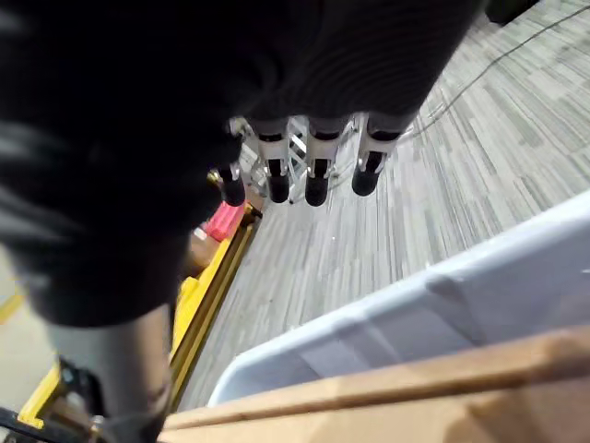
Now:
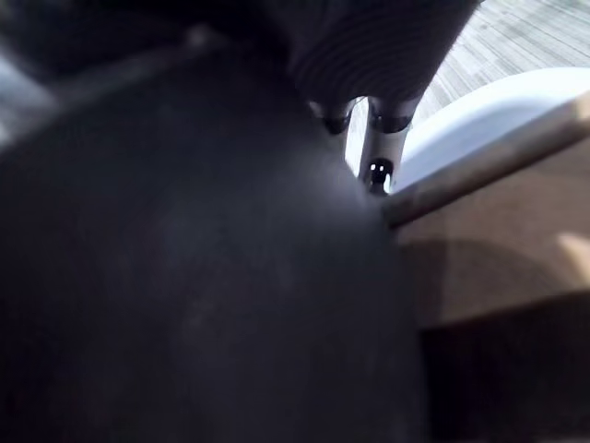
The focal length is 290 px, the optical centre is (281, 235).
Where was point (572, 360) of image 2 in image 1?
out of view
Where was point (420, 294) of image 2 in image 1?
out of view
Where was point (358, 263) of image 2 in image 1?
out of view
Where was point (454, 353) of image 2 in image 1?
out of view
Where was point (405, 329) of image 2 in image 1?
out of view
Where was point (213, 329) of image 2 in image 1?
out of view
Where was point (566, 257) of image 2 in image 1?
out of view
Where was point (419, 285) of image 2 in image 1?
out of view
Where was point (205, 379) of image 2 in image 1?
out of view
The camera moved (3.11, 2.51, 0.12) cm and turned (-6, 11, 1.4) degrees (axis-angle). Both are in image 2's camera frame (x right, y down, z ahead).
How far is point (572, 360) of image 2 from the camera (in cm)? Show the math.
Match in image 1: out of view, so can't triangulate
Depth by eye ≈ 4.4 cm
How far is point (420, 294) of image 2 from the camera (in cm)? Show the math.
Match in image 1: out of view, so can't triangulate
Depth by eye ≈ 6.4 cm
